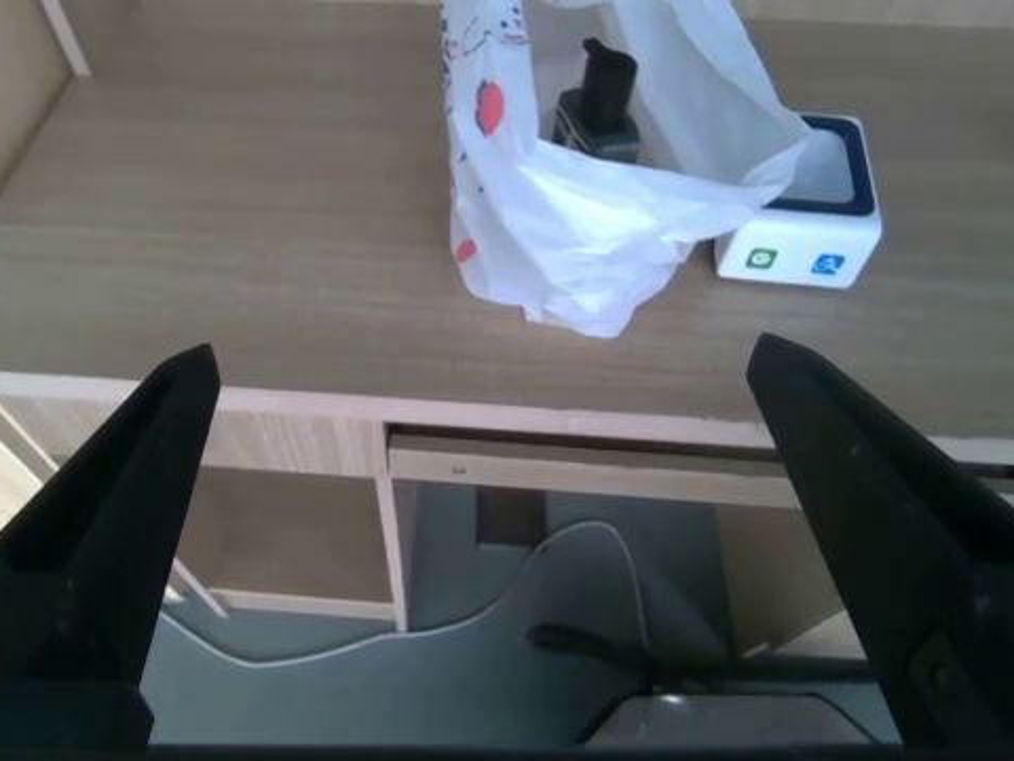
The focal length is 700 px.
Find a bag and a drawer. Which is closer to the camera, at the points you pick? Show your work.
Bag: pixel (577, 229), depth ~ 35.5 cm
Drawer: pixel (258, 442), depth ~ 53.0 cm
Depths: 35.5 < 53.0
Closer to the camera: bag
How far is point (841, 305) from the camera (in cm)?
48.1
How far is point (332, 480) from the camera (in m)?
1.04
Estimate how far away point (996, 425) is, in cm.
42.7
